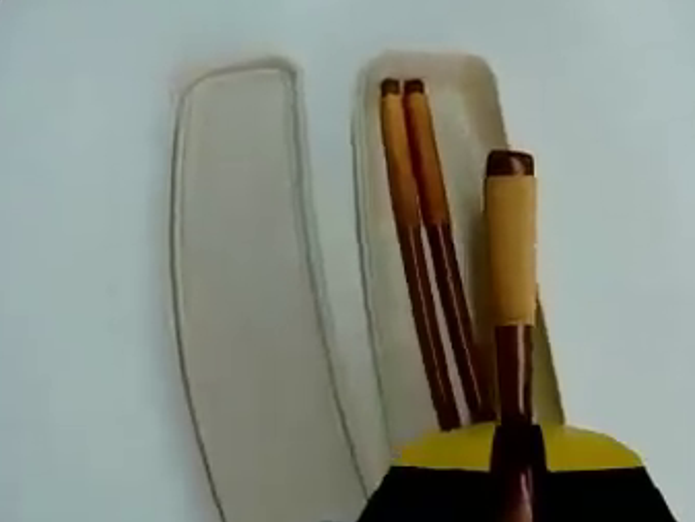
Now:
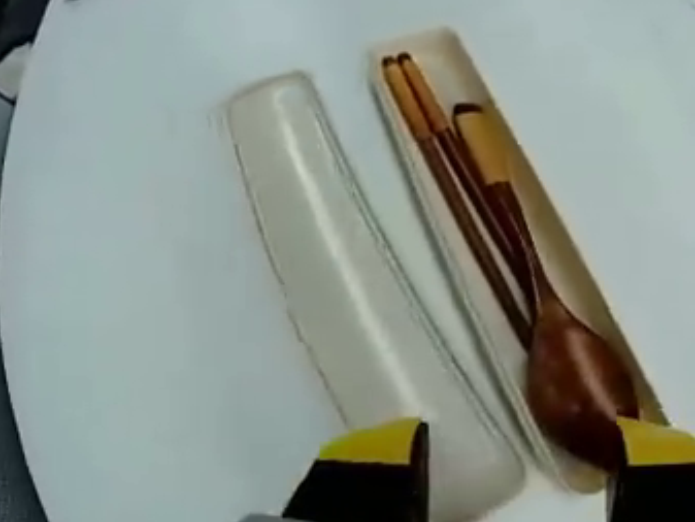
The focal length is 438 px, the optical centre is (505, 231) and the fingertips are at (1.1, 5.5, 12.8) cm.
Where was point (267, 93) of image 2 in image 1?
[238, 84]
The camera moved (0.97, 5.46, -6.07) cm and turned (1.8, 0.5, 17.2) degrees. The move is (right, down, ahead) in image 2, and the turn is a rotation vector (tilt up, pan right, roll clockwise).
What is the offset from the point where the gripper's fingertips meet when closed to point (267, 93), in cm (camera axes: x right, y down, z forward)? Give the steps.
In image 1: (238, 84)
Lens distortion: too large to triangulate
Estimated depth ≈ 21.4 cm
Right of the camera ≈ -13.6 cm
Down from the camera ≈ -7.9 cm
From the fingertips = (right, down, depth) - fingertips = (-13.6, -7.9, 21.4) - (1.1, 5.5, 12.8) = (-14.7, -13.4, 8.6) cm
If I closed now, would that point be between the fingertips? no
